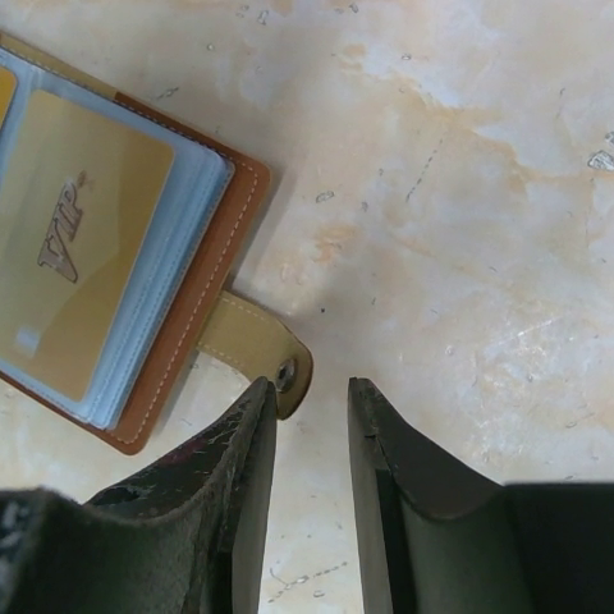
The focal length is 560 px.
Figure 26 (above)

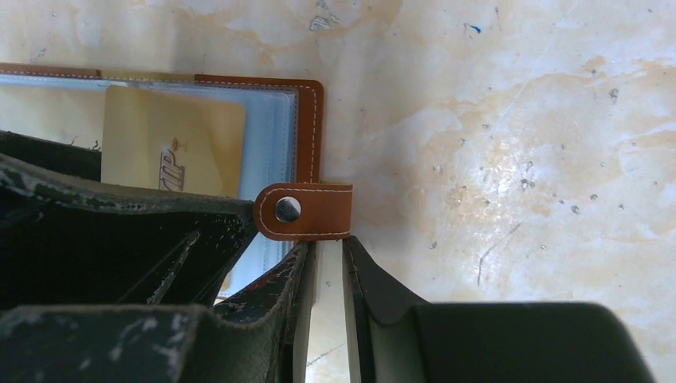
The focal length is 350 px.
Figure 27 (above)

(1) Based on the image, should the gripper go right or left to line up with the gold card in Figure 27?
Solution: Left
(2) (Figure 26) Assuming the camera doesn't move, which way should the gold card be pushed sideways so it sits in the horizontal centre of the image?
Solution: Right
